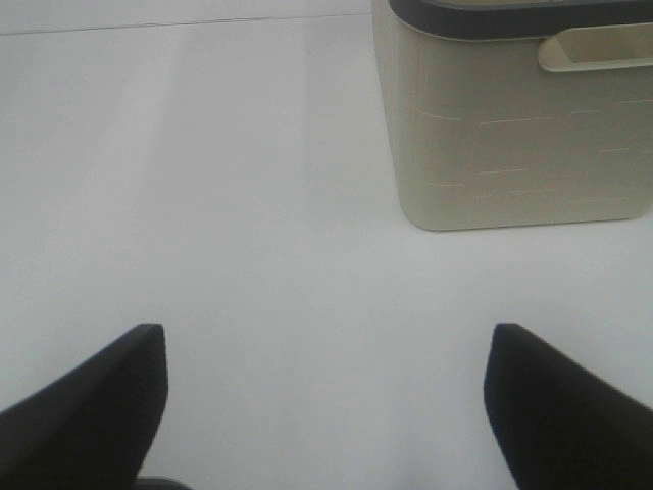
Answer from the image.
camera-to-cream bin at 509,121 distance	32.8 centimeters.
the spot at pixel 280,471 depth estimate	31.1 centimeters.
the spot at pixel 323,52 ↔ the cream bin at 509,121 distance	32.3 centimeters.
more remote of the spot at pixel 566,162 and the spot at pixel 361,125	The spot at pixel 361,125.
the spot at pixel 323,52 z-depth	59.5 centimeters.
